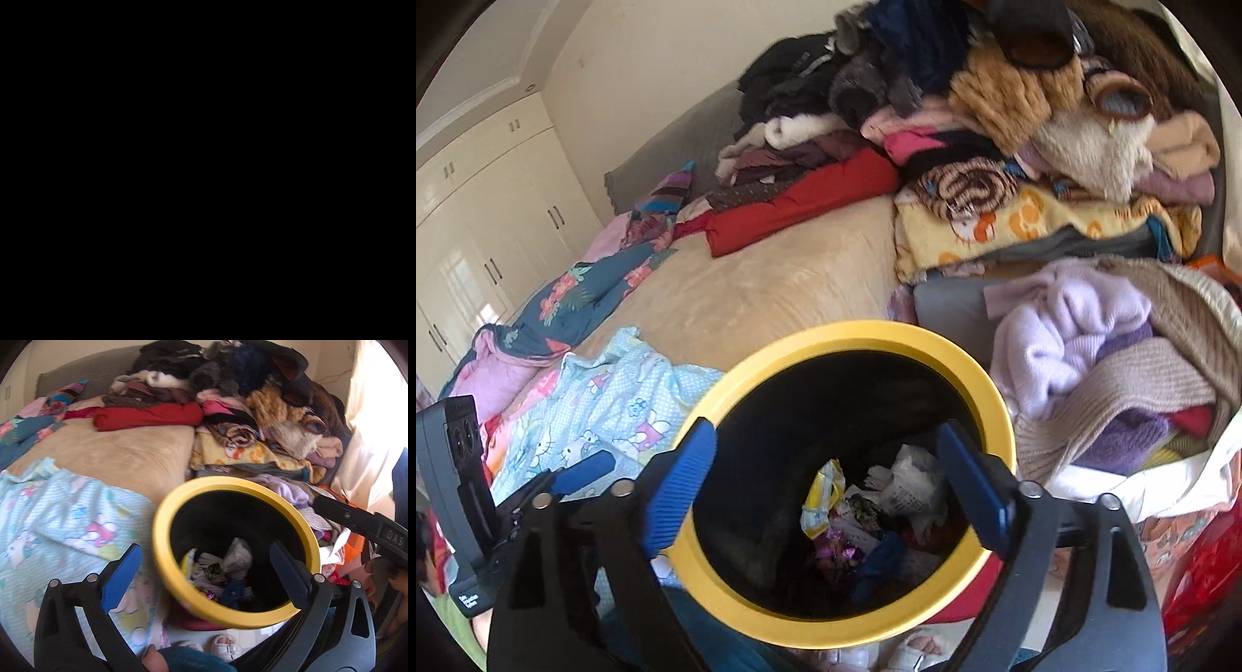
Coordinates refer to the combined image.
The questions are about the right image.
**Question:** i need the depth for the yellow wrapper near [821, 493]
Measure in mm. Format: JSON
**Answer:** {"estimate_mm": 378}

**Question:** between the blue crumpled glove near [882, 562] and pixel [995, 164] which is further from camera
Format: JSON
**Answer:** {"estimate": "pixel [995, 164]"}

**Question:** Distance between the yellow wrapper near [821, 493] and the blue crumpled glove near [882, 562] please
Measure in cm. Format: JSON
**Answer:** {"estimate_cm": 12.0}

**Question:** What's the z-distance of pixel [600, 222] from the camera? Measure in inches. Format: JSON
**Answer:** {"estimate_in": 96.1}

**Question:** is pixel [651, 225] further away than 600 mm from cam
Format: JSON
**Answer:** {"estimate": true}

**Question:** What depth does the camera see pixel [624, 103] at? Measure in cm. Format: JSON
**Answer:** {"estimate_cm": 144.2}

